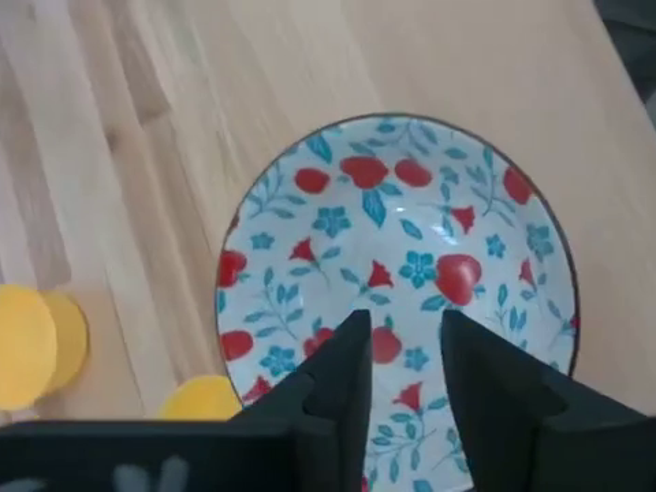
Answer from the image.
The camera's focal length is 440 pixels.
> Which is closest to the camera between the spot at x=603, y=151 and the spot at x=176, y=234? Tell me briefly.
Looks like the spot at x=603, y=151.
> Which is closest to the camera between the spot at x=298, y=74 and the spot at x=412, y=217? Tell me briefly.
The spot at x=412, y=217 sits closer.
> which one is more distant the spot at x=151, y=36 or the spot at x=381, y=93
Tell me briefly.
Farther: the spot at x=151, y=36
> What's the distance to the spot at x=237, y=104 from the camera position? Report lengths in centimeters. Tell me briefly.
It's 25.5 cm away.
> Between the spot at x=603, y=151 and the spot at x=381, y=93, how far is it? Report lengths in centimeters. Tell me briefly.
roughly 10.8 cm
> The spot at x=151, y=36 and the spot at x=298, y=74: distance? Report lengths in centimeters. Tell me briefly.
Straight line: 30.7 cm.
